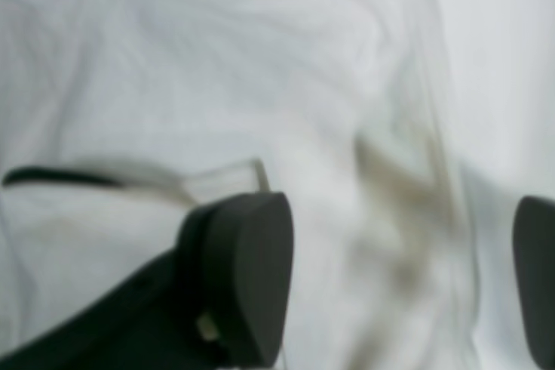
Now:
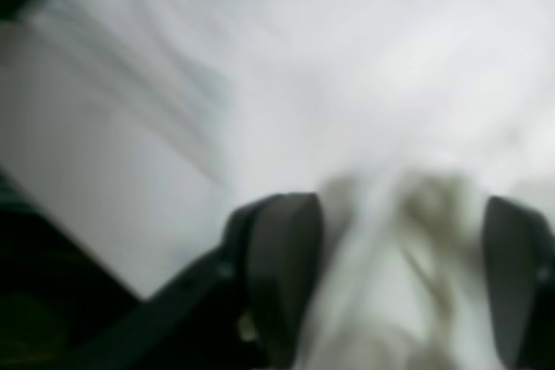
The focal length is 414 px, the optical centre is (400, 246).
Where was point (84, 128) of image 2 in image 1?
out of view
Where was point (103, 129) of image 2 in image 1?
out of view
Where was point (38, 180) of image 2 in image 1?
out of view
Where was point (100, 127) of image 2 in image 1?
out of view
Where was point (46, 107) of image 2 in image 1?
out of view
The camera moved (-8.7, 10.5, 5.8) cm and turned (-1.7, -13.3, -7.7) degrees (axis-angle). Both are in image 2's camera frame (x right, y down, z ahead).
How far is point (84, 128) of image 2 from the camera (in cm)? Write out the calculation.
Same point in image 1: out of view, so can't triangulate
Depth by eye ≈ 32.4 cm
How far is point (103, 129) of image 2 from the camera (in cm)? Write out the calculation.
Same point in image 1: out of view, so can't triangulate
Depth by eye ≈ 31.1 cm
